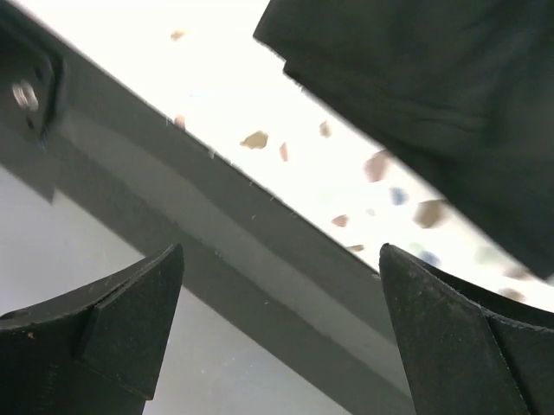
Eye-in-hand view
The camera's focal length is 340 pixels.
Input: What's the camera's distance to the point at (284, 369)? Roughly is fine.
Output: 11 in
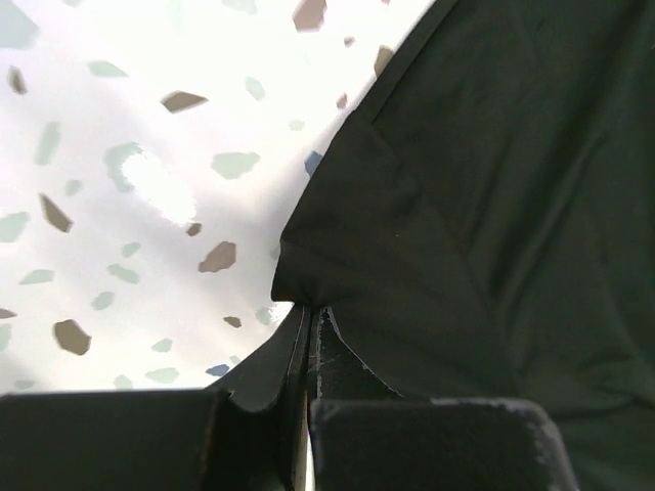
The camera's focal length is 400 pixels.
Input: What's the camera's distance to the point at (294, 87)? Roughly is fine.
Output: 7 in
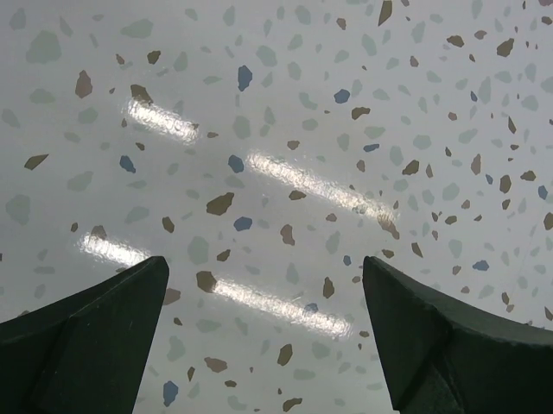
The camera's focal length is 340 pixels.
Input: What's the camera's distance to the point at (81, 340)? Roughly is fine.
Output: 3 in
